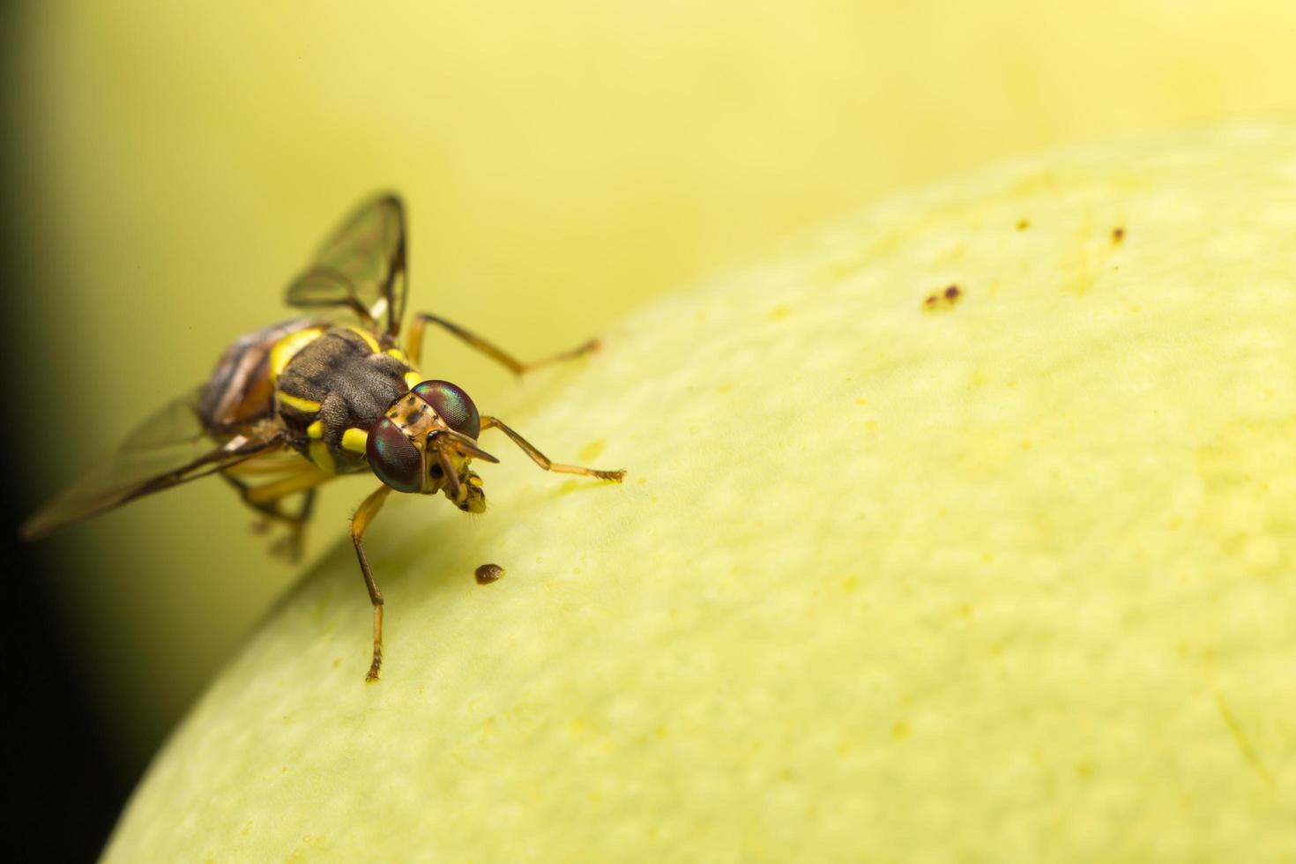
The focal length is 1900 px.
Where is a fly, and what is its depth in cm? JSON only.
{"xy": [322, 407], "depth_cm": 3.1}
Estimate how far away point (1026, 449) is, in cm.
2.5
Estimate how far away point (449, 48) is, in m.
0.037
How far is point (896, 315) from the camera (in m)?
0.027
